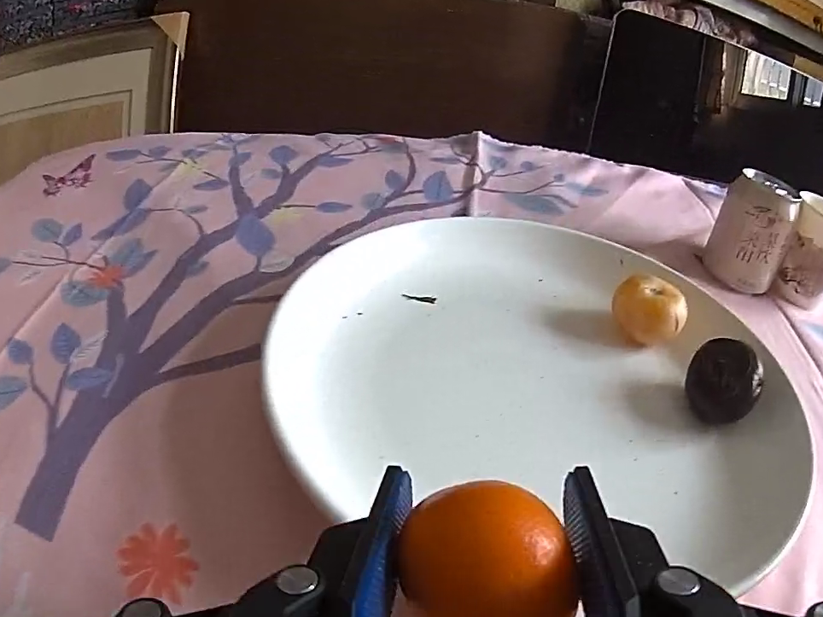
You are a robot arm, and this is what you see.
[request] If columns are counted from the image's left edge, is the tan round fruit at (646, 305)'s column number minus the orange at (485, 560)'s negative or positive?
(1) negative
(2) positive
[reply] 2
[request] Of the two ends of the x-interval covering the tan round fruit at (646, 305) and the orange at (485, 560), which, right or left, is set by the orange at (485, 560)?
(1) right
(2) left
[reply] 2
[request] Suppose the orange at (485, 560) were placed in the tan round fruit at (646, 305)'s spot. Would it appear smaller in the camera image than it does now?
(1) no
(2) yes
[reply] 2
